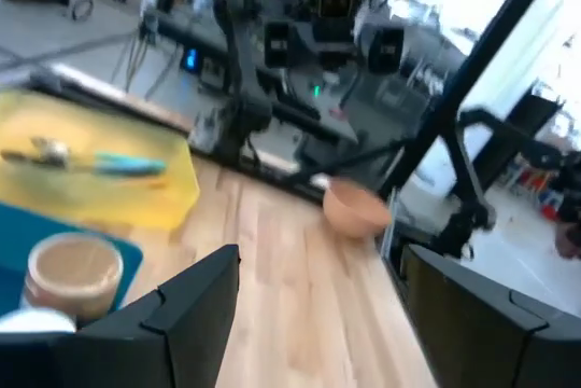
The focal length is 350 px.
Lining my fingers up with the yellow tray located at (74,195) takes a sideways move of 0.27 m to the left.
Moving straight along its axis, the tool tip reaches the level of the yellow tray after 0.29 m.
